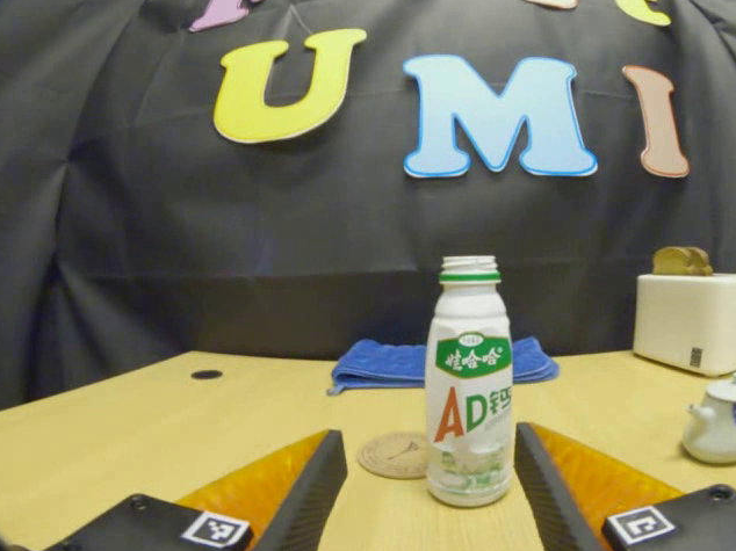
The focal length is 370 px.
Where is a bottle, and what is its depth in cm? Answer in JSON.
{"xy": [470, 349], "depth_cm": 23.3}
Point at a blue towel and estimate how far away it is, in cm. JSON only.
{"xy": [377, 367], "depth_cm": 57.0}
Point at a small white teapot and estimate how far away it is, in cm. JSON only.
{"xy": [713, 439], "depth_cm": 21.0}
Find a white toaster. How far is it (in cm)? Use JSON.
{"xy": [697, 309], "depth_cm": 46.5}
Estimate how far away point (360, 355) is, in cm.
61.9
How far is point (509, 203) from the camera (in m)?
0.671
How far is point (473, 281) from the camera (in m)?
0.242
